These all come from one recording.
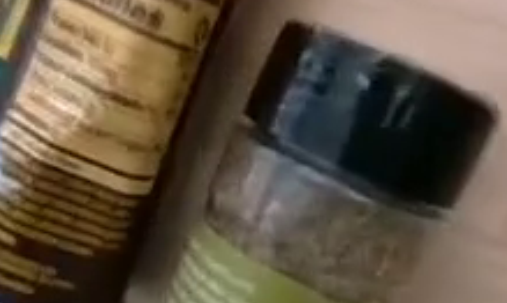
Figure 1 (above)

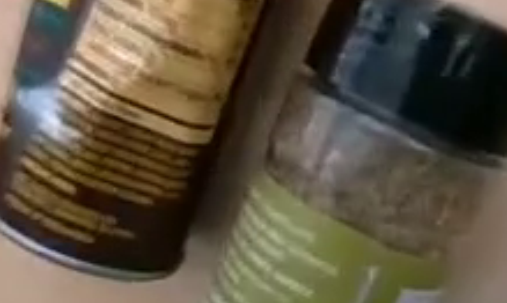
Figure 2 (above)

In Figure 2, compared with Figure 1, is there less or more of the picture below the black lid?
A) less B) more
B)
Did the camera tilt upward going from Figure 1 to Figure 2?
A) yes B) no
B)
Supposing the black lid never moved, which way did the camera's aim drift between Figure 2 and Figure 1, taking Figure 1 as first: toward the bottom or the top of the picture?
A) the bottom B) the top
A)
